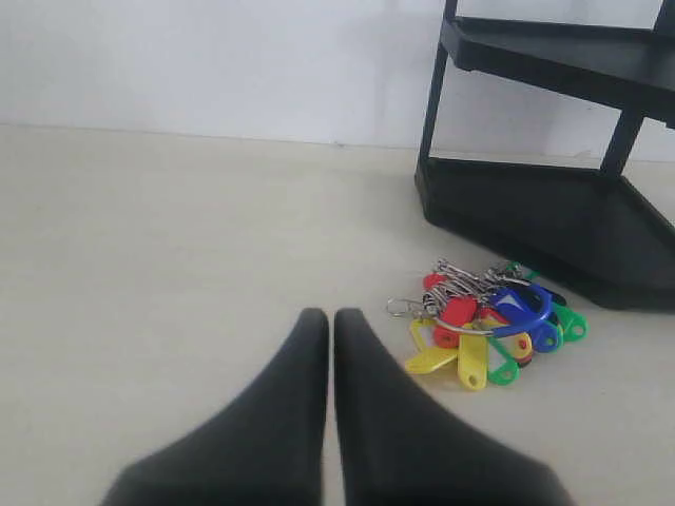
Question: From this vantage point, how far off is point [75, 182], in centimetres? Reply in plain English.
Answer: Point [75, 182] lies at roughly 55.8 centimetres from the camera.

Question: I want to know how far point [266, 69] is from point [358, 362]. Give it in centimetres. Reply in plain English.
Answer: Measured in 3D, the distance from point [266, 69] to point [358, 362] is 60.2 centimetres.

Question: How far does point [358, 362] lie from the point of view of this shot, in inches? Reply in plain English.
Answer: From the lens, point [358, 362] is about 3.5 inches away.

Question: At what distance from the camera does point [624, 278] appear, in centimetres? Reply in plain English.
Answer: From where the picture was taken, point [624, 278] is about 44.6 centimetres away.

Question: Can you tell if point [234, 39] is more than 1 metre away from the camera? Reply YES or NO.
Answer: NO

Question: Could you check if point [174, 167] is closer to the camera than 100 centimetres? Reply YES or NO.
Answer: YES

